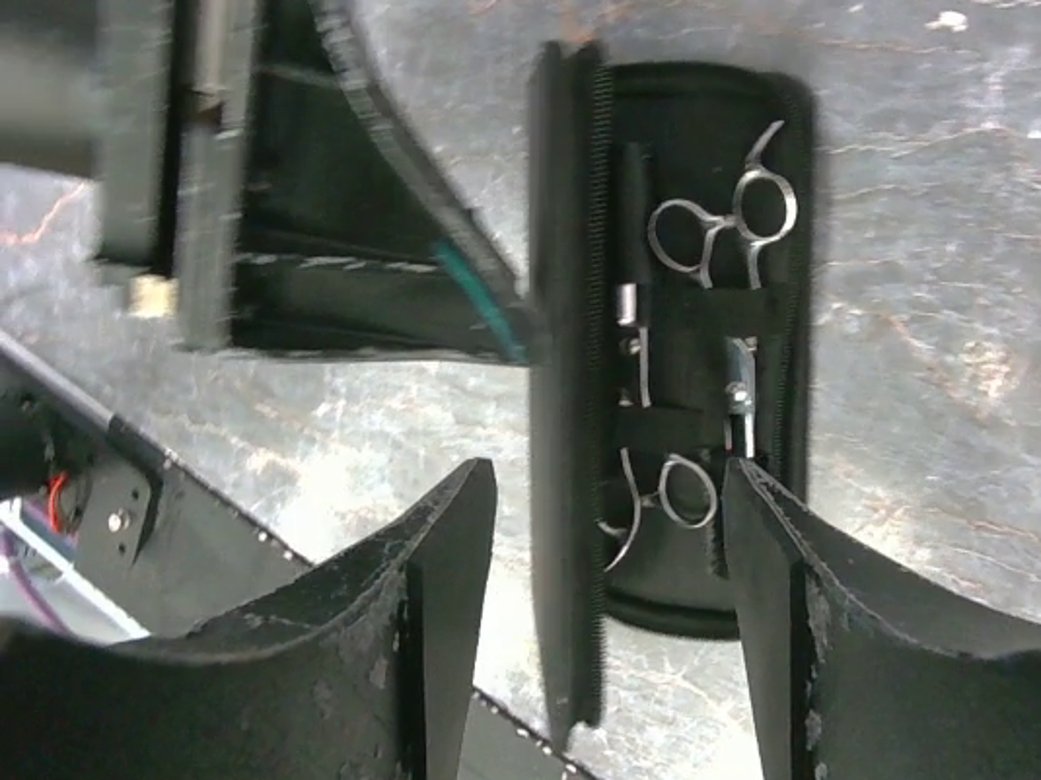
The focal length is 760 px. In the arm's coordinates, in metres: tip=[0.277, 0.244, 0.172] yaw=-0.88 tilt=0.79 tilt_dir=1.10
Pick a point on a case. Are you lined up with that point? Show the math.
Case: at (629, 137)
Spot straight below the gripper: (761, 370)
Gap right in the picture: about -0.055 m
Gap up in the picture: about 0.088 m
Picture right, in the arm's axes = (cos(yaw), sin(yaw)) = (cos(-0.88), sin(-0.88)) = (0.637, -0.771)
Picture up, in the arm's axes = (-sin(yaw), cos(yaw)) = (0.771, 0.637)
Move = gap right * picture right + gap up * picture up = -0.055 * (0.637, -0.771) + 0.088 * (0.771, 0.637) = (0.033, 0.098) m
New position = tip + move = (0.277, 0.244) + (0.033, 0.098) = (0.310, 0.342) m
Length of the move = sqrt(0.033^2 + 0.098^2) = 0.103 m
Lined up (within 0.02 m)? 0.103 >= 0.02, so no
